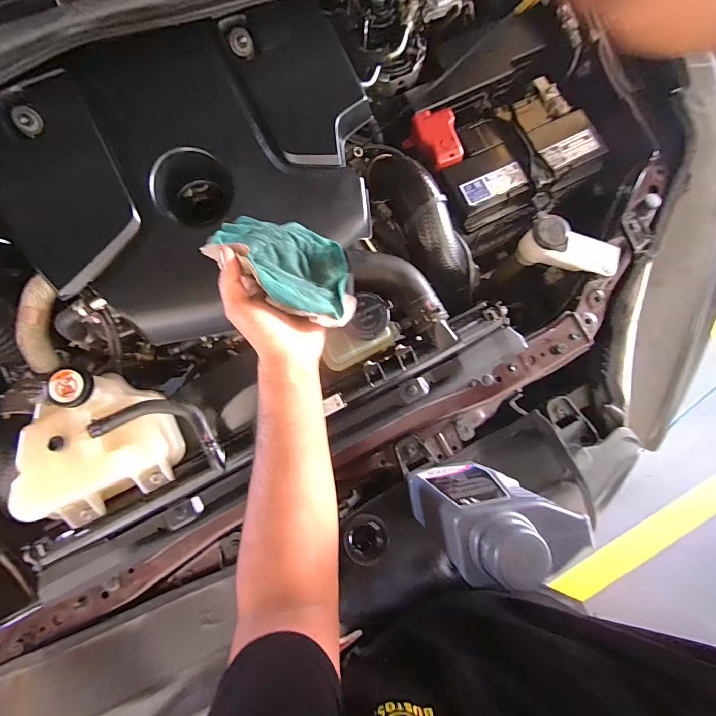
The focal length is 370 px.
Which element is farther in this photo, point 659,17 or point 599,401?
point 599,401

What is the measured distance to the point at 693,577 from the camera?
150.4 centimetres

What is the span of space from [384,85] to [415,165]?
21.9cm

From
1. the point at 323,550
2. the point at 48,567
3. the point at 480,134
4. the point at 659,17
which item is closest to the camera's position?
the point at 659,17

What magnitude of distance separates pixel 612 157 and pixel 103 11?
0.76 meters

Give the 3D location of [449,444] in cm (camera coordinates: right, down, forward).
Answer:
(13.0, 12.2, 52.0)

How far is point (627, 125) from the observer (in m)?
0.61

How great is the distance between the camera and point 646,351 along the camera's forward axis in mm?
574

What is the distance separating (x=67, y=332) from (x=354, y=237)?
392 millimetres

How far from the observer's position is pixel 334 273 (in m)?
0.42

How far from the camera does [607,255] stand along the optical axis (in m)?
0.55

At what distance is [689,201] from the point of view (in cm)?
54.6

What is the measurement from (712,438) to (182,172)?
1950mm

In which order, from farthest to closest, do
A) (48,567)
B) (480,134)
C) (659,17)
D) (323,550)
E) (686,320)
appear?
(480,134) > (686,320) > (48,567) > (323,550) > (659,17)

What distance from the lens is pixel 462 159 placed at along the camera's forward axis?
1.947ft

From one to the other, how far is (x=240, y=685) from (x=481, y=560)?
0.687ft

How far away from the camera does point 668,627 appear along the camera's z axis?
4.958ft

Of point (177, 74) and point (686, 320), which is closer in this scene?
point (177, 74)

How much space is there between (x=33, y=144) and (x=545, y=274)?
78.7 cm

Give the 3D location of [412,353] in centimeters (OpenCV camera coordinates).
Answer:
(7.4, -0.7, 50.2)

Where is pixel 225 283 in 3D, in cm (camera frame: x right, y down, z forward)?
(-12.2, -6.9, 33.9)

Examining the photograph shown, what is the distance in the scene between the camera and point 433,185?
1.688 feet

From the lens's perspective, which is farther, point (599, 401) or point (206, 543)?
point (599, 401)
